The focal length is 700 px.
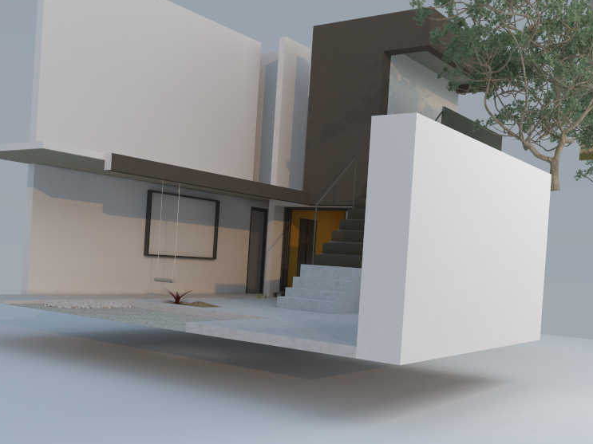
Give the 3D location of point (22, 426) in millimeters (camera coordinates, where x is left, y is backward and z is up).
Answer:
(2330, -5971, -1739)

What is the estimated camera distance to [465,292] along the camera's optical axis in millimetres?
7649

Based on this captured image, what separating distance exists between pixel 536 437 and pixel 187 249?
9518mm

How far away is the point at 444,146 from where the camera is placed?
711 cm

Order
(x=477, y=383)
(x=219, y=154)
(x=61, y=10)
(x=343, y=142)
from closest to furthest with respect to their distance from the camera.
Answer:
(x=477, y=383), (x=61, y=10), (x=343, y=142), (x=219, y=154)

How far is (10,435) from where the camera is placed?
18.5 feet

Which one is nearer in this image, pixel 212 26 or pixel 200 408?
pixel 200 408

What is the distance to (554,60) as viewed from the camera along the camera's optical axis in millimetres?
10935

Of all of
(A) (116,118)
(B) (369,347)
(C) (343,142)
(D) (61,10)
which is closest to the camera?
(B) (369,347)

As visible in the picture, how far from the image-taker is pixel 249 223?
645 inches

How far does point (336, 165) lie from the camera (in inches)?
572

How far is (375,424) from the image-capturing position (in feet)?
22.2

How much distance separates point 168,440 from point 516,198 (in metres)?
5.36

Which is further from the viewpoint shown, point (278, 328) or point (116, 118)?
point (116, 118)

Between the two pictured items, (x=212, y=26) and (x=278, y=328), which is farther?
(x=212, y=26)

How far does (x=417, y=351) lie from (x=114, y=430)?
114 inches

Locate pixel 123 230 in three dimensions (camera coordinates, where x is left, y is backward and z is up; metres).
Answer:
(3.27, -13.47, -0.17)

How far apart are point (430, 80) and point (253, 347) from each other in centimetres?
745

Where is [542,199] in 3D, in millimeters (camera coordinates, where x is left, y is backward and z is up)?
(-3397, -9674, 310)

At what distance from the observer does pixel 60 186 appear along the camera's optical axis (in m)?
12.4

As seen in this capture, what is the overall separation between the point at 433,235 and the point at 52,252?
302 inches

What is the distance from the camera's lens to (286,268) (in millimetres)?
16119

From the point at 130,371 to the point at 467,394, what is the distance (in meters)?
4.29
